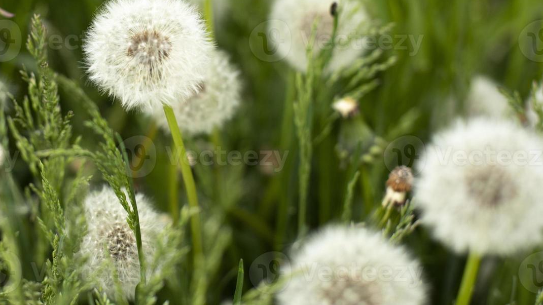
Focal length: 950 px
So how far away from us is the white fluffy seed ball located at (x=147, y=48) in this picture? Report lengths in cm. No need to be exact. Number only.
33
